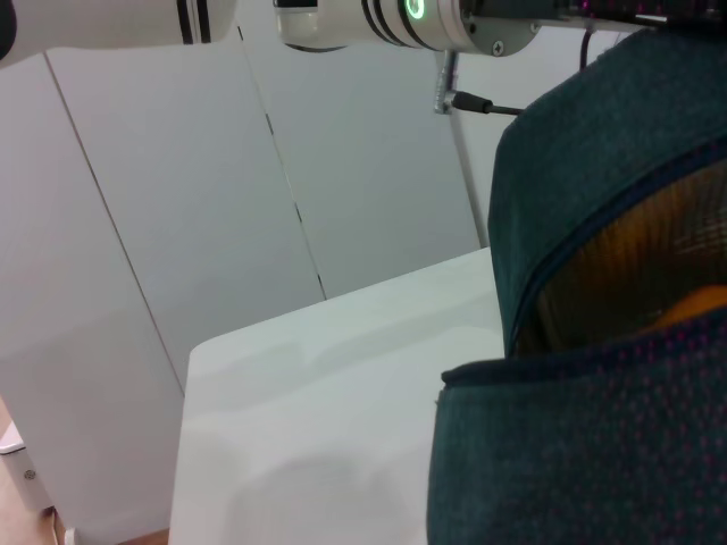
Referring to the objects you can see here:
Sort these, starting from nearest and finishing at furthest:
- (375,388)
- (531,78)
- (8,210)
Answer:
(375,388)
(531,78)
(8,210)

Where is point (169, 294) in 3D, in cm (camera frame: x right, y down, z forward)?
(-42.7, 4.3, 146.4)

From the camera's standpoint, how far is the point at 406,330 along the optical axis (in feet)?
2.198

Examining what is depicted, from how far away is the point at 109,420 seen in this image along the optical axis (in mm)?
1542

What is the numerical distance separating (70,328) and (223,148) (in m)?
0.504

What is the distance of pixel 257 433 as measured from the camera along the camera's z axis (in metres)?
0.555

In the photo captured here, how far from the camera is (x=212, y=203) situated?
141.3 cm

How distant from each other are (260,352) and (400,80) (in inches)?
33.15

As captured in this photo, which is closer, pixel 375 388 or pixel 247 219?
pixel 375 388

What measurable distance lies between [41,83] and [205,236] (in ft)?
1.359

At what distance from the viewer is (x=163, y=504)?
1617mm

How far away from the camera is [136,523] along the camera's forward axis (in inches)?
63.96

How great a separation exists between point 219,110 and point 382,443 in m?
1.019

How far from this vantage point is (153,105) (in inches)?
53.00

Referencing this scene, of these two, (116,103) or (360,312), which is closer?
(360,312)

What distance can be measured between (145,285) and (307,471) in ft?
3.473

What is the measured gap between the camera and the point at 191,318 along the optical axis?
148.9cm

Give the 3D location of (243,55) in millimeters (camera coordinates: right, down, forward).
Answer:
(-246, -425, 1338)

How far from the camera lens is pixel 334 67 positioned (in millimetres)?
1362

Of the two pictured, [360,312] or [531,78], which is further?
[531,78]

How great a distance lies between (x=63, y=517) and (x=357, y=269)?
2.936ft

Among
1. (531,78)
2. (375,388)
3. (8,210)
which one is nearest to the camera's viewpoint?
(375,388)

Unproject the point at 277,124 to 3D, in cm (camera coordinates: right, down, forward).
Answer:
(-18.7, -30.2, 138.1)
